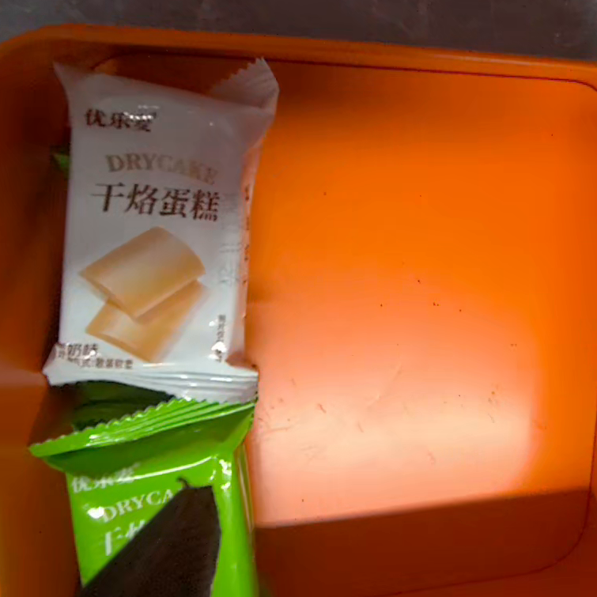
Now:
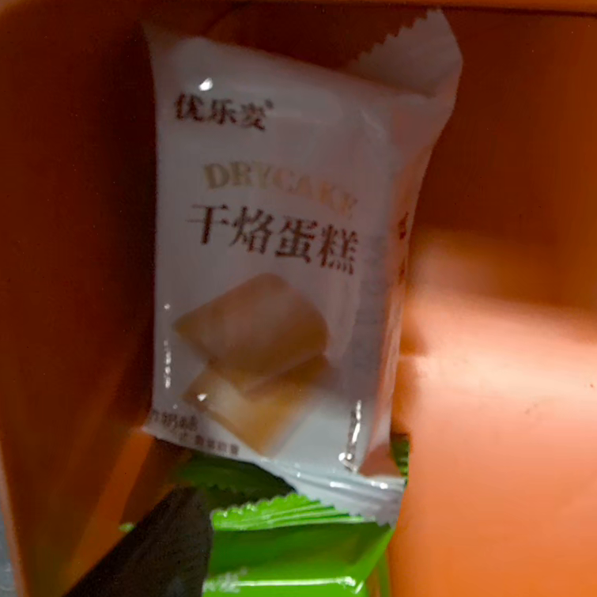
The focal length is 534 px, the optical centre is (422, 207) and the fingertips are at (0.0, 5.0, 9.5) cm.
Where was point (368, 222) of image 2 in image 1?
[225, 185]
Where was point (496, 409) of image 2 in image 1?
[319, 332]
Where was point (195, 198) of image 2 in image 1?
[99, 179]
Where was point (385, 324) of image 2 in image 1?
[240, 253]
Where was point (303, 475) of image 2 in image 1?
[182, 376]
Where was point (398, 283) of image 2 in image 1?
[246, 228]
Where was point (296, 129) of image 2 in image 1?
[172, 129]
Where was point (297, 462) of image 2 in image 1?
[179, 364]
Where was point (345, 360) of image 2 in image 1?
[213, 281]
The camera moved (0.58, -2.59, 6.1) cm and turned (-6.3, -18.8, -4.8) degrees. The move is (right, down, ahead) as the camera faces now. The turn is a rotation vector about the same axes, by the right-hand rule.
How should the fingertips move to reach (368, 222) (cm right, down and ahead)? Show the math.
Same point in image 1: (225, 185)
Lens distortion: small
Corrected for the turn = (225, 185) rotated by (6.3, 18.8, 4.8) degrees = (412, 120)
Disparity in y = 120 - 222 = -102 px
Pixels from centre = 120 - 207 = -87 px
Depth = (focal length * move down - pixels from centre * move ahead) / disparity = (534 * (-2.59) - (-87) * 6.1) / (-102) = (-1383.06 - (-530.7)) / (-102) = -852.36 / (-102) = 8.4 cm
Right of the camera = (x - centre x) * depth / focal length = (368 - 422) * 8.4 / 534 = -0.8 cm
Down from the camera = (y - centre y) * depth / focal length = (222 - 207) * 8.4 / 534 = 0.2 cm
From the fingertips = (right, down, depth) - fingertips = (-0.8, 0.2, 8.4) - (0.0, 5.0, 9.5) = (-0.8, -4.8, -1.1) cm
If I closed now, would that point be between the fingertips? no
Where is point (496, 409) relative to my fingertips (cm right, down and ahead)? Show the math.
Same point in image 1: (319, 332)
Lens distortion: small
Corrected for the turn = (319, 332) rotated by (6.3, 18.8, 4.8) degrees = (489, 268)
Disparity in y = 268 - 409 = -141 px
Pixels from centre = 268 - 207 = 61 px
Depth = (focal length * move down - pixels from centre * move ahead) / disparity = (534 * (-2.59) - 61 * 6.1) / (-141) = (-1383.06 - 372.1) / (-141) = -1755.16 / (-141) = 12.4 cm
Right of the camera ≈ 1.7 cm
Down from the camera ≈ 4.4 cm
From the fingertips = (right, down, depth) - fingertips = (1.7, 4.4, 12.4) - (0.0, 5.0, 9.5) = (1.7, -0.6, 2.9) cm
If I closed now, would that point be between the fingertips? no
